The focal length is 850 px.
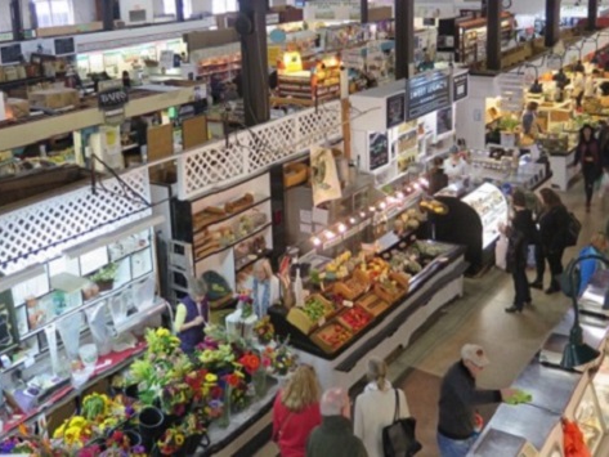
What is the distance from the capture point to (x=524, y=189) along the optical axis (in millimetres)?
11360

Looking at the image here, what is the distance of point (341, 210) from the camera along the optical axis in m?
10.2

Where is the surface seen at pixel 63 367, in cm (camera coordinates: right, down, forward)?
(-213, 123, 766)

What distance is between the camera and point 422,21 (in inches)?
973

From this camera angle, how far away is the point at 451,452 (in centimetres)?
611

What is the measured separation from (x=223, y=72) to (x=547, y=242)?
1035cm

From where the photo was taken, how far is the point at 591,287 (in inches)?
307

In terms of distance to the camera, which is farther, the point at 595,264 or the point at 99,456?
the point at 595,264

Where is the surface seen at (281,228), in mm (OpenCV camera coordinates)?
(-277, 0, 10281)

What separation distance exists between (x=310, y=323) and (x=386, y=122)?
338 cm

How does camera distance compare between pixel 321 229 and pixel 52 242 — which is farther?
pixel 321 229

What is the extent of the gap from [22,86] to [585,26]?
14.7m

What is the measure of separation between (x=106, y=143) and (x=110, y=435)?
11.5ft

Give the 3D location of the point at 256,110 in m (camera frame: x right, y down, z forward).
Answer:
(-0.54, -1.34, 9.66)

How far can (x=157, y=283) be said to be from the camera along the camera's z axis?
8.83 metres

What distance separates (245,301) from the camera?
815 centimetres

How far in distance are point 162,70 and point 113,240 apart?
36.6ft

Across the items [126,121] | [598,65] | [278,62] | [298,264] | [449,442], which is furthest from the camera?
[598,65]

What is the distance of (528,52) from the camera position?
16905 mm

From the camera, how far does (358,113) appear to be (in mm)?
10624

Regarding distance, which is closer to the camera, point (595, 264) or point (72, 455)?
point (72, 455)

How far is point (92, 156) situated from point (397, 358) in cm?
377

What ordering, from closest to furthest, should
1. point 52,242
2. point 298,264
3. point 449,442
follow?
point 449,442
point 52,242
point 298,264
